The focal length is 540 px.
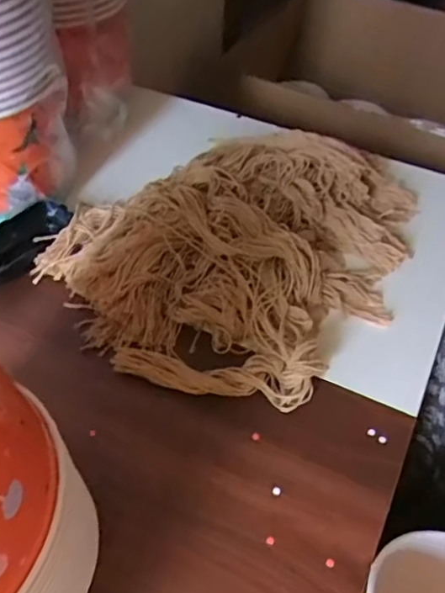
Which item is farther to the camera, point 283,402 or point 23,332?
point 23,332

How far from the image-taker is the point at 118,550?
360mm

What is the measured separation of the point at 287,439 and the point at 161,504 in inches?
4.34

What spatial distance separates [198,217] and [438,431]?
12.29 inches

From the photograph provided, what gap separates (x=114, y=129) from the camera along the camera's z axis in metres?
0.67

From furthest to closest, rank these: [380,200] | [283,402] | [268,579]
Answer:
[380,200] > [283,402] > [268,579]

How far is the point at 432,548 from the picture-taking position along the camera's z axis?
374 mm

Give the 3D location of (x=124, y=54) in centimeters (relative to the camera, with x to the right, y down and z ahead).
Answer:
(-11.4, -28.3, 64.6)

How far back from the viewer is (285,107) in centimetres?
107.1

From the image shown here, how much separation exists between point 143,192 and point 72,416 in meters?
0.24

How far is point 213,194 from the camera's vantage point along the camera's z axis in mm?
550

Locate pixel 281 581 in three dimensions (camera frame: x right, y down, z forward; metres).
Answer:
(0.040, 0.193, 0.351)

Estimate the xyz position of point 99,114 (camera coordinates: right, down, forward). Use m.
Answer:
(-0.143, -0.211, 0.640)

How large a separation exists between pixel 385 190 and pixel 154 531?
43.9cm

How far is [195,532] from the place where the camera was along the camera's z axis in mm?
370

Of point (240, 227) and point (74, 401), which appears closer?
point (74, 401)

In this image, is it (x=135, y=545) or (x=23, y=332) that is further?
(x=23, y=332)

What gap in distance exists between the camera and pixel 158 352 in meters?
0.47

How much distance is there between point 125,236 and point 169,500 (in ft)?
0.82

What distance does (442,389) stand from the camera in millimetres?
505

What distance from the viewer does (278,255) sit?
48.4 centimetres

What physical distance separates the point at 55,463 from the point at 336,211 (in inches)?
15.04

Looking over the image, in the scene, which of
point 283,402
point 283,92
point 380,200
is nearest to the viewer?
point 283,402
